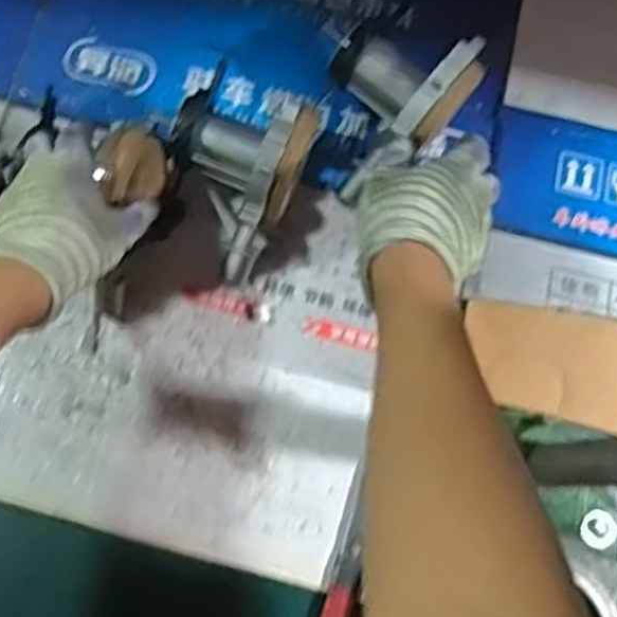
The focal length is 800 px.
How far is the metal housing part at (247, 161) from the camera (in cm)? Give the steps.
Endpoints: (307, 102), (223, 281)
Real size ~ 15.6 cm
Apparent size = sqrt((307 - 223)**2 + (281 - 102)**2) = 198 px
Depth = focal length * real size / apparent size = 800 * 15.6 / 198 = 63.0 cm
